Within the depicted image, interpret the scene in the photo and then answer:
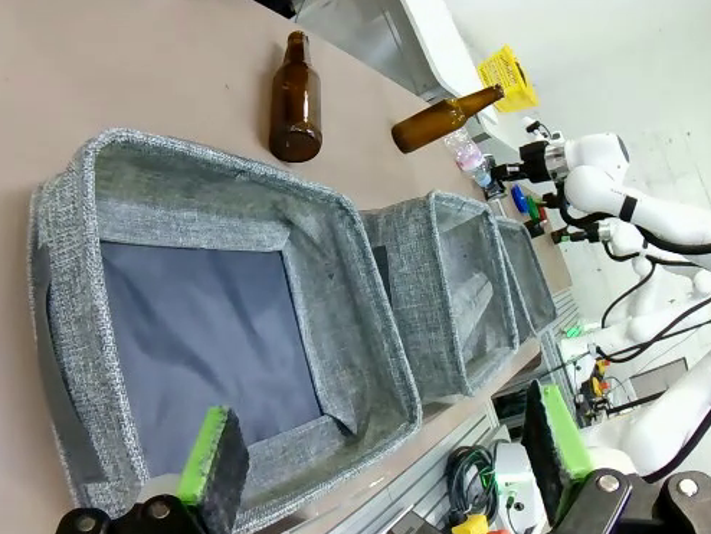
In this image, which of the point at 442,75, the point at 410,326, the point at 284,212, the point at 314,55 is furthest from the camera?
the point at 442,75

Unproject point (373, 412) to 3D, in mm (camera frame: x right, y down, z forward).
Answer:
(16, 131, 459)

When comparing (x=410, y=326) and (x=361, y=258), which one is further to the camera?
(x=410, y=326)

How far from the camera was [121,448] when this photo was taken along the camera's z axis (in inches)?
8.53

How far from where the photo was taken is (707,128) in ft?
9.102

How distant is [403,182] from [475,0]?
186.2 centimetres

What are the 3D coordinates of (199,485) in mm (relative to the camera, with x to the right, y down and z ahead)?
(-33, 46, 101)

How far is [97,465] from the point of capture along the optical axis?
0.777 feet

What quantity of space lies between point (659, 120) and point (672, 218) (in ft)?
8.705

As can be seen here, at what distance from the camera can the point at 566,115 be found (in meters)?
3.278

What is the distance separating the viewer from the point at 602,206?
37.50 inches

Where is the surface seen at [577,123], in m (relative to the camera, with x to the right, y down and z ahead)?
(1.509, -0.980, 3.242)

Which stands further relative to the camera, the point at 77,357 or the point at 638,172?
the point at 638,172

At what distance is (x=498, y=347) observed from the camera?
746 mm

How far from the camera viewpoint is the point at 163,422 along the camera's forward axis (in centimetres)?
31.1

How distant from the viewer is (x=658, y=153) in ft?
9.727

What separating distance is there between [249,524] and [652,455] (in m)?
0.813

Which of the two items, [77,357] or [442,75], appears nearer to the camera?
[77,357]

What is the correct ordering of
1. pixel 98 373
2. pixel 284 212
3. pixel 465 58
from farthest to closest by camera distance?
pixel 465 58 → pixel 284 212 → pixel 98 373

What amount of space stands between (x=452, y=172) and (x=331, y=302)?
2.122 feet

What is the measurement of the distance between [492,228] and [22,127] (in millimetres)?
633

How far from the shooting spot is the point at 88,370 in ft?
0.759

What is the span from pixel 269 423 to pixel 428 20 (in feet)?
4.619
